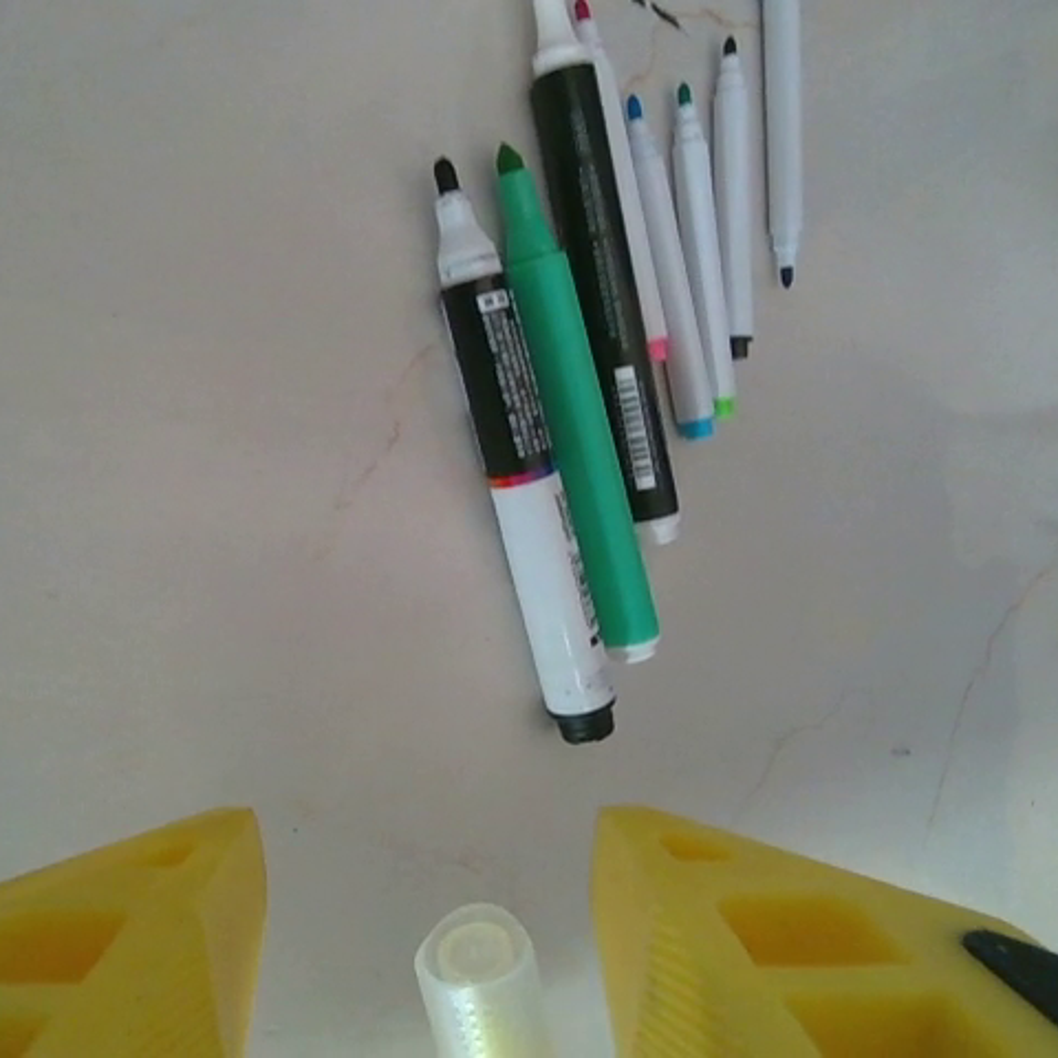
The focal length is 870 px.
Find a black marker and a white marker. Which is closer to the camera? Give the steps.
Black marker: pixel (567, 100), depth: about 19.6 cm
White marker: pixel (688, 380), depth: about 22.7 cm
Compare the depths: 19.6 < 22.7
Answer: black marker
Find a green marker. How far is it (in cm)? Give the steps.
Position in the image: (536, 265)
Endpoints: (505, 145), (639, 660)
Size in the image = sqrt((639 - 505)^2 + (660 - 145)^2) = 532 px
Physical size: about 12.4 cm
Distance = focal length * physical size / size in the image = 870 * 12.4 / 532 = 20.3 cm
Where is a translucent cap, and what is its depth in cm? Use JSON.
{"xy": [472, 1023], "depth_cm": 11.8}
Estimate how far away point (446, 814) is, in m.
0.193
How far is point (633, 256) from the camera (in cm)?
21.2
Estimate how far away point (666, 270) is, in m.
0.221
